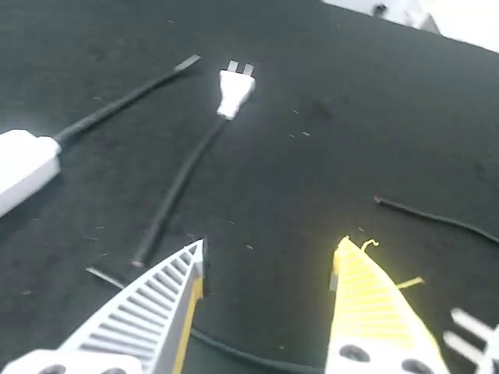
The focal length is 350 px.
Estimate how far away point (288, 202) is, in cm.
23.8
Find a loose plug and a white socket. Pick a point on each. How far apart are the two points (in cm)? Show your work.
Loose plug: pixel (235, 86), depth ≈ 28.7 cm
White socket: pixel (19, 167), depth ≈ 19.4 cm
Difference in the image plane ≈ 13.5 cm
Depth difference = 28.7 - 19.4 = 9.3 cm
Distance = sqrt(difference in the image plane^2 + depth difference^2) = sqrt(13.5^2 + 9.3^2) = 16.4 cm
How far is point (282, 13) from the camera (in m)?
0.371
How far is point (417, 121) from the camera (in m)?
0.318
